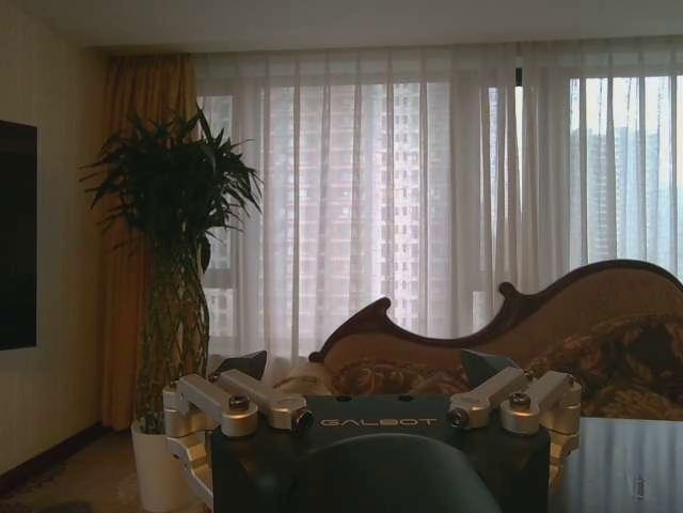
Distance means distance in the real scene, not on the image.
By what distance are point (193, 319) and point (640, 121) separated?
2.712 meters

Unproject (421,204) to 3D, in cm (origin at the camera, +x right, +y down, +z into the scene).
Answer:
(46.8, -34.2, 251.6)

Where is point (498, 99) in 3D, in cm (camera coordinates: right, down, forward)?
(93.3, -96.7, 249.6)

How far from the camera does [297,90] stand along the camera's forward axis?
2.580 metres

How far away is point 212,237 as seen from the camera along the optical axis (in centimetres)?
261.5

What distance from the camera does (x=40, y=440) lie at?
211.6 cm

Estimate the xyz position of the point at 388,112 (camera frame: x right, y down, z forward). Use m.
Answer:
(0.279, -0.901, 2.536)

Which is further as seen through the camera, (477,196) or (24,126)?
(477,196)

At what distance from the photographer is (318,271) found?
2559 mm

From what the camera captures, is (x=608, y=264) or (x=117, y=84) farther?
(x=117, y=84)

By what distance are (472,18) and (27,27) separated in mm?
2141

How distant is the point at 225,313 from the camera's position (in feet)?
8.613

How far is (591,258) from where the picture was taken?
95.36 inches

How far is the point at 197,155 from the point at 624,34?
230.8 centimetres

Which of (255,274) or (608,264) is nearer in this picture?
(608,264)

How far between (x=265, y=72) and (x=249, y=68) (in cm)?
10.5

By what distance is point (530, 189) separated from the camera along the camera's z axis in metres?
2.475

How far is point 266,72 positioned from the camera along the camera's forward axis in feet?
8.526

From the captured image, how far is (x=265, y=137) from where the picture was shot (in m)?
2.598

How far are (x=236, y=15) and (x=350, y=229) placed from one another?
1261 mm

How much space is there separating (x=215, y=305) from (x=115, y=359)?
0.648 meters
